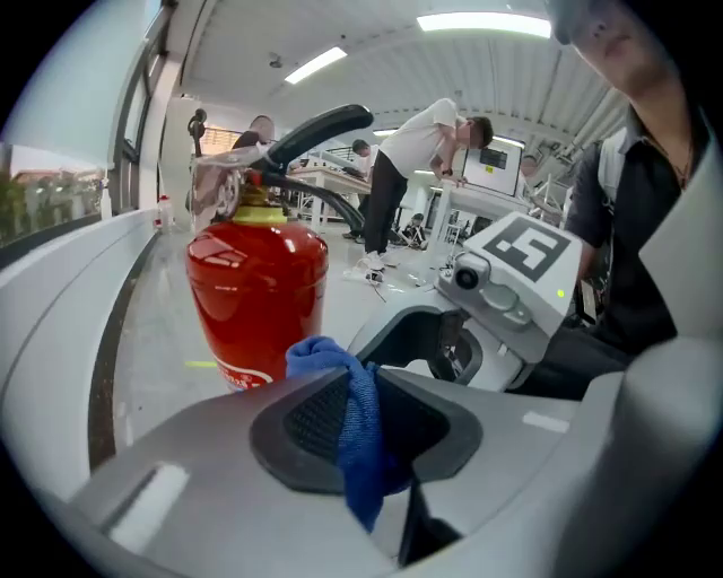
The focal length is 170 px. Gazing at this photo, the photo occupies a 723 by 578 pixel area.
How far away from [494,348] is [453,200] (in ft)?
4.51

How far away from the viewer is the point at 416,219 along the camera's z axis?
3.05 meters

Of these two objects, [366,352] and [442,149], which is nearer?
[366,352]

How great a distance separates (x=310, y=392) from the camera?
0.220 feet

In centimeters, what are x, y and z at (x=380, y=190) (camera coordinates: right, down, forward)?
(15.8, -72.5, 117.9)

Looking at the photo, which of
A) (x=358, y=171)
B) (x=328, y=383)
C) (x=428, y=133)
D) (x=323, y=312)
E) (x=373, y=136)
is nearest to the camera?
(x=328, y=383)

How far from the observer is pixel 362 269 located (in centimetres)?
124.1

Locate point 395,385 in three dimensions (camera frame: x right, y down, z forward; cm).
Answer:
(1.8, 5.0, 7.7)

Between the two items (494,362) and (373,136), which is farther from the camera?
(373,136)

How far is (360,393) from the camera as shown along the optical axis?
9.4 cm

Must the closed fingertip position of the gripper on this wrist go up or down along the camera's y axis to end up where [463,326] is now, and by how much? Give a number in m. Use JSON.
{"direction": "up", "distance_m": 0.024}

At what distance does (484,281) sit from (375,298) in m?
0.83

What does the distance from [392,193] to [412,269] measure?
75.6cm

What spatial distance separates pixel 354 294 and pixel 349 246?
123.1cm

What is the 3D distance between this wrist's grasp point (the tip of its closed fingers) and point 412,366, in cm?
51.6

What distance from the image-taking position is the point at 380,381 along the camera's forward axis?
9.2 cm

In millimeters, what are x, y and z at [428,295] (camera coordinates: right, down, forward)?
(62, 8, 145)

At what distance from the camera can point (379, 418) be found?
88 mm

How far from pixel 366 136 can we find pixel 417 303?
5587 millimetres

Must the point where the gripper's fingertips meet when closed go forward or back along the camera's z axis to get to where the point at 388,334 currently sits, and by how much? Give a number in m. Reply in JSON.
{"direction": "forward", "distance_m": 0.023}

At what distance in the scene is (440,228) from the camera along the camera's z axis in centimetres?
106.7

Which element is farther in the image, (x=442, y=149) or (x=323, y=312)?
(x=442, y=149)

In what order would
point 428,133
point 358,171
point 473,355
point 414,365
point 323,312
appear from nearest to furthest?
point 473,355 → point 414,365 → point 323,312 → point 428,133 → point 358,171

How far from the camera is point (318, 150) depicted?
12.045 ft

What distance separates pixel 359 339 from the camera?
0.447 feet

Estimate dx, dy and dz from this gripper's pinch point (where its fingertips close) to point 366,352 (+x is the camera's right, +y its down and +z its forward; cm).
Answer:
(-0.2, -0.2, 1.7)

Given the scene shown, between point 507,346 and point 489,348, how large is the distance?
0.01 metres
